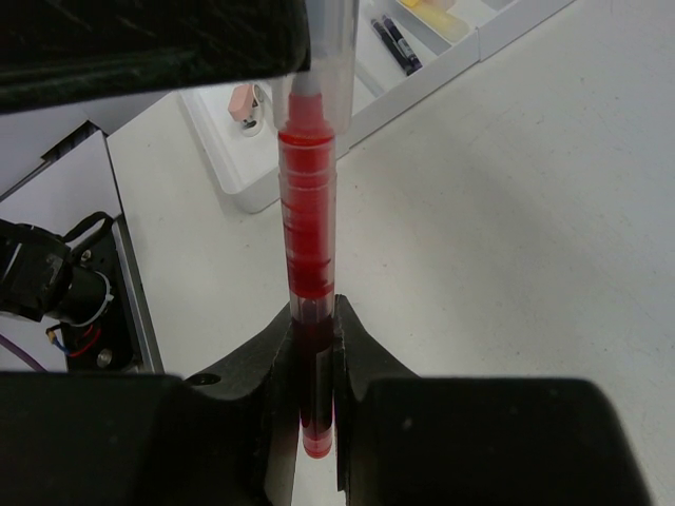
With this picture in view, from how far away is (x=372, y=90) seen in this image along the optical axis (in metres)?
0.463

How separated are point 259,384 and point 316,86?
0.163 feet

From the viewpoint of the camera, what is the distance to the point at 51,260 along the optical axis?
386 millimetres

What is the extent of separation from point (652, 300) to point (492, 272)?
0.112 metres

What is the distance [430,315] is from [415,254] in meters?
0.059

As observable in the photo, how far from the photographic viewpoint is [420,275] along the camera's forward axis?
0.365 m

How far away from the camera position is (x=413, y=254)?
0.374 meters

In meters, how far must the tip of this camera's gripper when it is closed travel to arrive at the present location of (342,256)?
0.251

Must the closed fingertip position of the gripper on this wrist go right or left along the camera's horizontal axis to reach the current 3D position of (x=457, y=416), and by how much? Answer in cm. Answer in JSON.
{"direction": "right", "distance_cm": 1.6}

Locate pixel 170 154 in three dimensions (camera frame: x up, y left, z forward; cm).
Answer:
(14.1, 22.5, 55.2)

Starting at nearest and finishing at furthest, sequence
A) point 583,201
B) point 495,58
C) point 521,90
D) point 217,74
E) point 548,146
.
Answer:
point 217,74
point 583,201
point 548,146
point 521,90
point 495,58

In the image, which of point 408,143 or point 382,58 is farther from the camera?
point 382,58

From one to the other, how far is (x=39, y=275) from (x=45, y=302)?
0.085 ft

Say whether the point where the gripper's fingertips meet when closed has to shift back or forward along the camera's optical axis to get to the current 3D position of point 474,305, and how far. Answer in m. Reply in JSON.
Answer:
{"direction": "forward", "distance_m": 0.190}

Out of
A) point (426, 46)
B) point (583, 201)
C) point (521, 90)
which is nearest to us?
point (583, 201)

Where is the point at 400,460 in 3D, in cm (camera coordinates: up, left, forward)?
(-1.5, -0.5, 3.2)

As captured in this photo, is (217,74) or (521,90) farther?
(521,90)

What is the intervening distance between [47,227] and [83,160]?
0.367ft

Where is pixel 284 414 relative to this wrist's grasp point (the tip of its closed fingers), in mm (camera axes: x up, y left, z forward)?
(-16, 5, -63)

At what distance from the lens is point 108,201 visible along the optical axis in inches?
21.79

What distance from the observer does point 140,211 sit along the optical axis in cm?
52.6

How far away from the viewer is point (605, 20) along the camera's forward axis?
403mm

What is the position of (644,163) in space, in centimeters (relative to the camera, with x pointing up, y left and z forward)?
(7.9, -25.3, 33.6)

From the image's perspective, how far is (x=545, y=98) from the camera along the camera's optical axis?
391 millimetres

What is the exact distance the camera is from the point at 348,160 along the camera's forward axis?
0.443m

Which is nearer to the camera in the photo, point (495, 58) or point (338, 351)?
point (338, 351)
